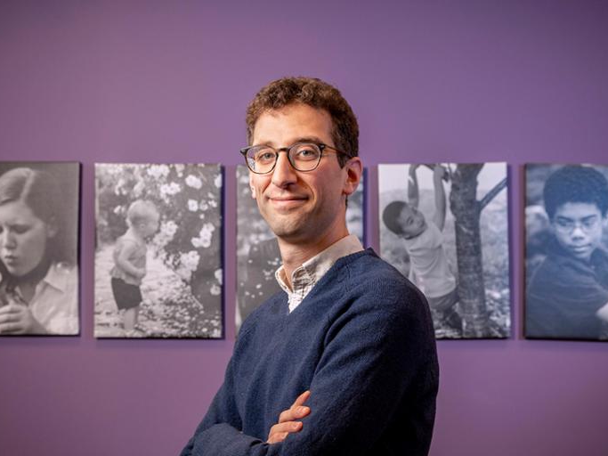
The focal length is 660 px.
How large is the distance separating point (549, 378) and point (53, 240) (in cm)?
212

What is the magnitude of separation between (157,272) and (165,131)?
588 millimetres

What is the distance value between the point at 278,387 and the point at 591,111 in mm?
2002

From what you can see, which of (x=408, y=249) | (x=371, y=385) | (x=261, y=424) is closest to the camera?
(x=371, y=385)

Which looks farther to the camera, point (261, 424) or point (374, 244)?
point (374, 244)

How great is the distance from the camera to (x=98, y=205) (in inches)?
107

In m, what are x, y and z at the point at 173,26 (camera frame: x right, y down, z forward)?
(-0.55, -0.85, 2.79)

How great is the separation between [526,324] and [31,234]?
2.06 m

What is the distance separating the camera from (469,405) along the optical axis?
2.69 metres

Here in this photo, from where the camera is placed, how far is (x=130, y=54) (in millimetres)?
2788

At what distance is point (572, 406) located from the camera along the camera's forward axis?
2.68 metres

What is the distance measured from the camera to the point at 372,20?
2.78 meters

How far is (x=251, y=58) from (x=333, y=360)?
183 centimetres

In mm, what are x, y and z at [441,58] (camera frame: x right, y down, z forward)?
(580, -712, 2761)

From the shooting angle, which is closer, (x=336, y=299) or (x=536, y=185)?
(x=336, y=299)

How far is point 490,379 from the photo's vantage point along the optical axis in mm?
2695

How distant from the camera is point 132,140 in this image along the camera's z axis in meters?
2.77

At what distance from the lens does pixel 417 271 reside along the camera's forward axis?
2.67m

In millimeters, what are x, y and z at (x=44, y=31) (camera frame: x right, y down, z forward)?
(-1103, -833, 2805)

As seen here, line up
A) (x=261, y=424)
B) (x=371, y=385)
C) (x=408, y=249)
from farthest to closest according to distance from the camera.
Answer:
(x=408, y=249), (x=261, y=424), (x=371, y=385)

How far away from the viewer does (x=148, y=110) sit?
9.09 feet

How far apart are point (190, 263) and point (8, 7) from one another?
4.42ft
